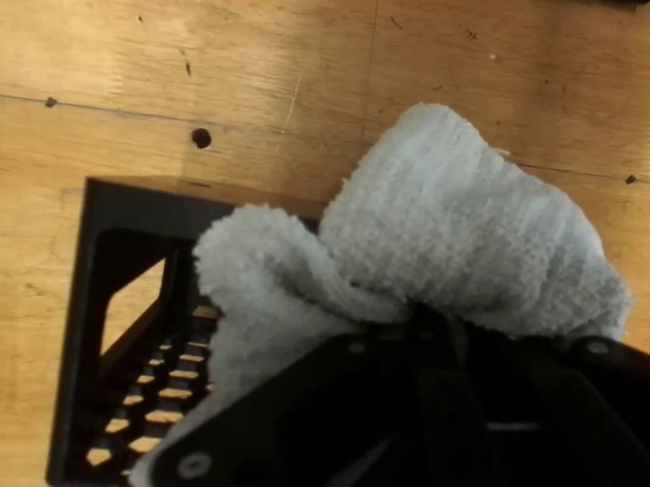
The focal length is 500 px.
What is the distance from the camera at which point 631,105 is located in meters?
0.27

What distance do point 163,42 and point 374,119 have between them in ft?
0.35

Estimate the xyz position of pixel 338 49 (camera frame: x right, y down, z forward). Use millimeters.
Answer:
(7, -98, 250)

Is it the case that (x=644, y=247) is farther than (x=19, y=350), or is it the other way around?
(x=644, y=247)

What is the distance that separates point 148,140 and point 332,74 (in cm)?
9.6

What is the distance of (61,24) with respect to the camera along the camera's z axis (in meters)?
0.24

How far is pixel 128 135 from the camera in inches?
9.65

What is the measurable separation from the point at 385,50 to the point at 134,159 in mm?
136

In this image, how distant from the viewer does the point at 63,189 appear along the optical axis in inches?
9.65

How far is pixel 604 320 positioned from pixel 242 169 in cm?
18.1

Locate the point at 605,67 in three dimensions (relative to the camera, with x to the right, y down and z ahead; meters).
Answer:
(0.154, -0.097, 0.265)

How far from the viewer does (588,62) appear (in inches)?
10.38

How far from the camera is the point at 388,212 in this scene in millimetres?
128

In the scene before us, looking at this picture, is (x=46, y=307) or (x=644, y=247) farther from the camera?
(x=644, y=247)

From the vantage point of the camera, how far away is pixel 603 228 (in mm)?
275

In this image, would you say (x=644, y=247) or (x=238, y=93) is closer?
(x=238, y=93)

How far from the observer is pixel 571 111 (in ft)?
0.87

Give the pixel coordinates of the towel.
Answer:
(458, 229)
